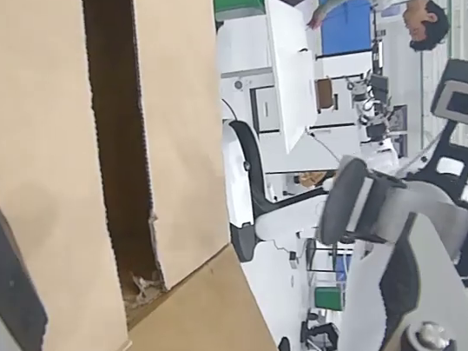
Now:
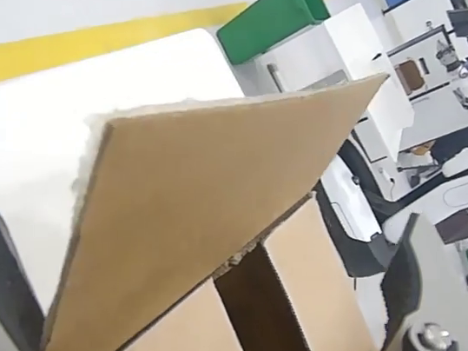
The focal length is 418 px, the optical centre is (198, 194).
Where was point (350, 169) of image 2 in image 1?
[244, 154]
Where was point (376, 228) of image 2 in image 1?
[249, 218]
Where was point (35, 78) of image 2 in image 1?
out of view
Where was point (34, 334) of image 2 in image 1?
on the gripper
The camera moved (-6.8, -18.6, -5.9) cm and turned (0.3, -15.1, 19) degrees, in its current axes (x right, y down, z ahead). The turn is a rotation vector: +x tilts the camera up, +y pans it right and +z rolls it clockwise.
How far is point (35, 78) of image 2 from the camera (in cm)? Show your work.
In image 1: out of view, so can't triangulate
Depth ≈ 38.1 cm
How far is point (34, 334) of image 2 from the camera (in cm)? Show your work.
In image 1: it moves with the camera, so can't triangulate
Depth ≈ 10.3 cm
